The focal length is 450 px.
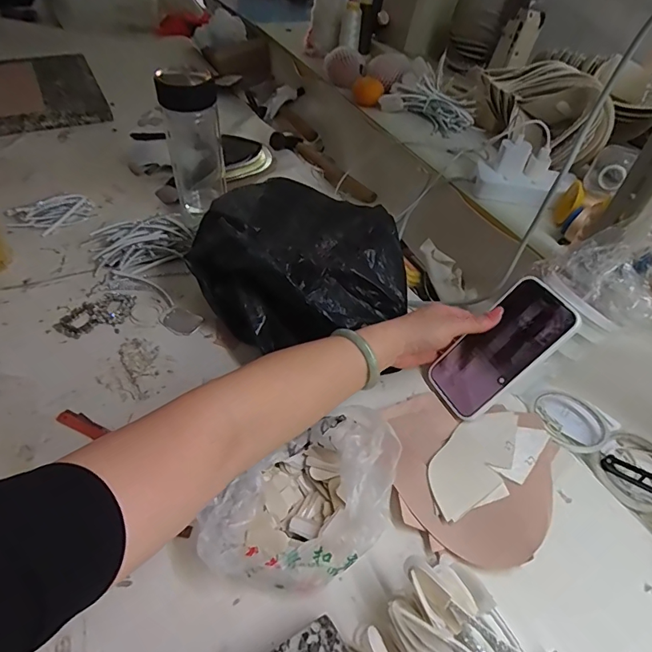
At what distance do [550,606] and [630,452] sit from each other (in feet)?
0.751

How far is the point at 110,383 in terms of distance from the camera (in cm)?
51.8

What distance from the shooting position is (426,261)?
2.305 feet

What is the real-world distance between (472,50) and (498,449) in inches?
38.37

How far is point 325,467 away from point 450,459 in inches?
5.24

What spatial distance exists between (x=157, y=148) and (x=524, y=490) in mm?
839

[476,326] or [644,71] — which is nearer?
[476,326]

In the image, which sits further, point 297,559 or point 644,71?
point 644,71

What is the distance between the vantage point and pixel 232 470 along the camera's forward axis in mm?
335

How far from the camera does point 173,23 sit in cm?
159.5

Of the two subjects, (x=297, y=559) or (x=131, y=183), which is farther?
(x=131, y=183)

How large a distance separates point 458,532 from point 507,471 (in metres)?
0.087

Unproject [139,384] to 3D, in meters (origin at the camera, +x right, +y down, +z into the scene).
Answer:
(-0.217, 0.068, 0.524)

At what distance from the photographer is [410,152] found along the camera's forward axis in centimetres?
81.7

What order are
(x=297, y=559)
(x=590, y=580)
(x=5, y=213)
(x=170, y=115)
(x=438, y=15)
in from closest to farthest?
(x=297, y=559)
(x=590, y=580)
(x=170, y=115)
(x=5, y=213)
(x=438, y=15)

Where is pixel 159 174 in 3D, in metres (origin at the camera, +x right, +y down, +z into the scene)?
(-0.313, -0.284, 0.843)

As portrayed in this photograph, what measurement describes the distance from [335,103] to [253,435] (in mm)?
864

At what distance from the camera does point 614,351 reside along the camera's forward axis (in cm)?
53.9

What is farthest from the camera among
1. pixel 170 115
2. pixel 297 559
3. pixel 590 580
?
pixel 170 115

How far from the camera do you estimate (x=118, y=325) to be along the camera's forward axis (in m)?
0.577

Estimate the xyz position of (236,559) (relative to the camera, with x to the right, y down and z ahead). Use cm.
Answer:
(-7.5, 19.4, 37.4)

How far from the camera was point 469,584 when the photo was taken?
378 millimetres

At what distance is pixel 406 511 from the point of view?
0.428m
